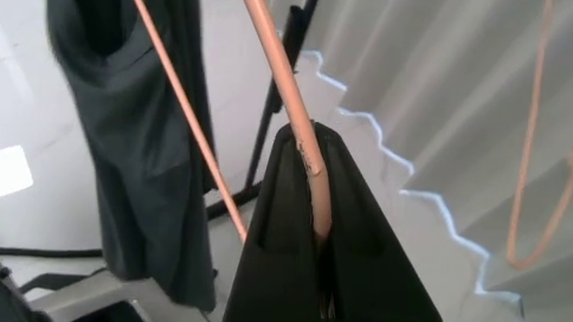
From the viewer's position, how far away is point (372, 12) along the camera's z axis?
4.281ft

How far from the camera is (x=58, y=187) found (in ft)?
3.777

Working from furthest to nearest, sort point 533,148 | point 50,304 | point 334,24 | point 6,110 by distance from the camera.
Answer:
point 334,24, point 6,110, point 533,148, point 50,304

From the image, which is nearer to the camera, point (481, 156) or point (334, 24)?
point (481, 156)

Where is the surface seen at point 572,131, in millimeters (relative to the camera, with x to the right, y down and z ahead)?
(689, -71, 937)

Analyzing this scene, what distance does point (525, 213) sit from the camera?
1126 mm

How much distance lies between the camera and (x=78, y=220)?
111.4cm

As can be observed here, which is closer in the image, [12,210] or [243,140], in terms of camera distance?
[12,210]

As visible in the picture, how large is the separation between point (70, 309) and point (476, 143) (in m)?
1.134

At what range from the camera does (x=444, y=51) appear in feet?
3.717

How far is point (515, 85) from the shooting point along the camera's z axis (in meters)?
0.989

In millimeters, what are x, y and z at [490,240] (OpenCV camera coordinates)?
(667, 261, 1283)

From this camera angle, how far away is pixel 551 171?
1.003 m

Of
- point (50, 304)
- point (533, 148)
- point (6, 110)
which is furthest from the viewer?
point (6, 110)

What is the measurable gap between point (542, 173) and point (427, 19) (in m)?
0.539

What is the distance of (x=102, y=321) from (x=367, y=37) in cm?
119.3

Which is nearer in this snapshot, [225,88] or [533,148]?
[533,148]

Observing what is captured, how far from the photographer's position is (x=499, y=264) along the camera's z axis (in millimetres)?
1258

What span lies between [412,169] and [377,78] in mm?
365

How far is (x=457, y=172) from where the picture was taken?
127.4 centimetres

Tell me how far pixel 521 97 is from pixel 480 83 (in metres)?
0.125

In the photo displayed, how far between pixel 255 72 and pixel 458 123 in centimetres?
79.1

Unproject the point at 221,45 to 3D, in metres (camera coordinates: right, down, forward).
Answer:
(-0.278, -0.490, 1.581)
